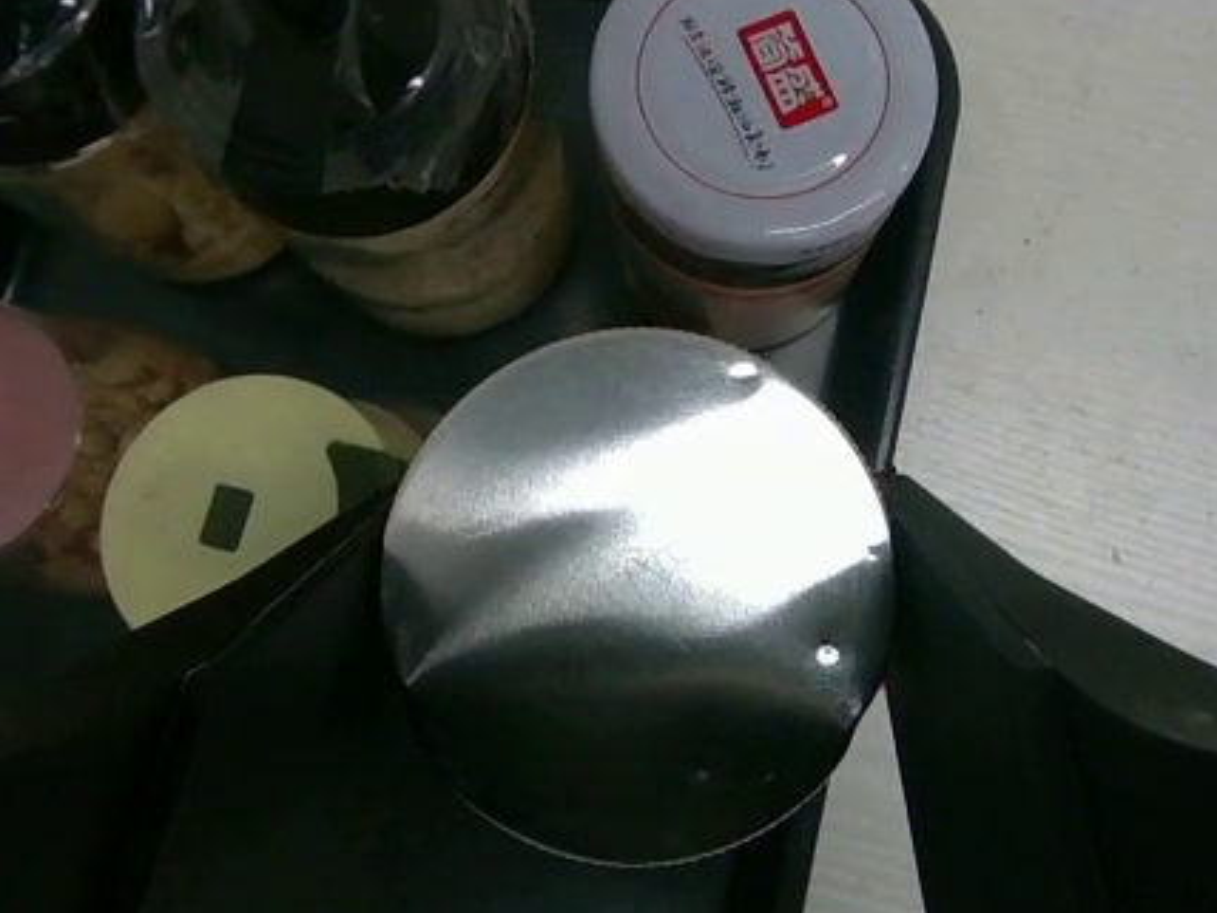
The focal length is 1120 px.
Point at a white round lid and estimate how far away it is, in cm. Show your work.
Pixel: (766, 69)
Edges: (592, 93), (936, 93)
Size in the image = 936 − 592 = 344 px
Physical size ≈ 6.0 cm
Distance from the camera = focal length × physical size / size in the image = 1120 × 6.0 / 344 = 19.5 cm
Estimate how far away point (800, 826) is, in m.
0.246
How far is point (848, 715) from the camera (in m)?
0.115
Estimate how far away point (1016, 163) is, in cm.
29.3
